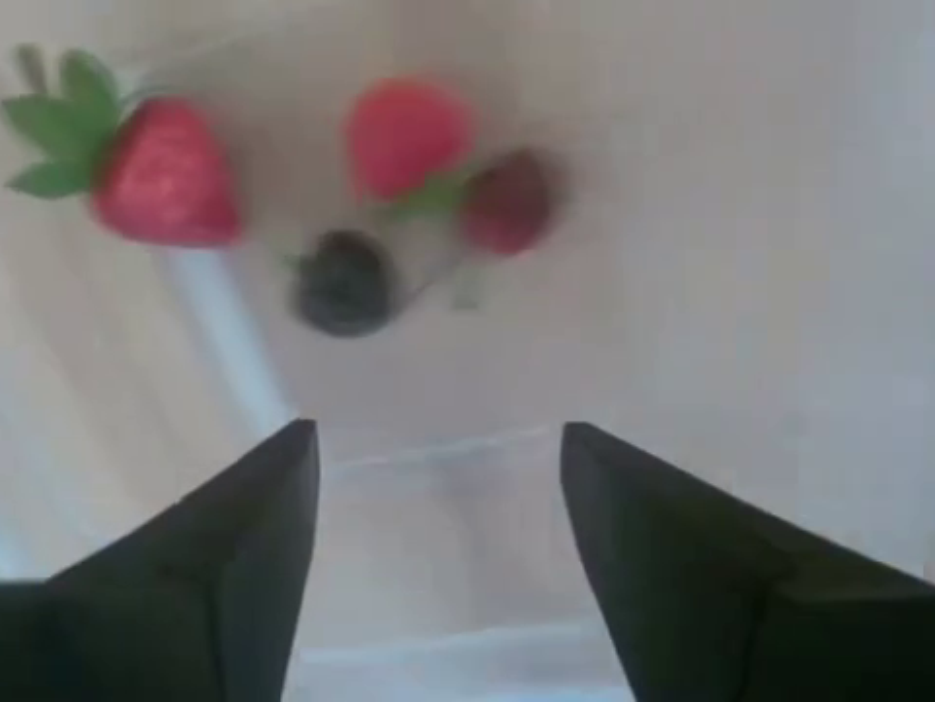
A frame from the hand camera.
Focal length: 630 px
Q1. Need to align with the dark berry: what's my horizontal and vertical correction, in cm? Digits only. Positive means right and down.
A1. -2.2, -1.7

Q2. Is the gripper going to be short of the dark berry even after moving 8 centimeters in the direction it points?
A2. No.

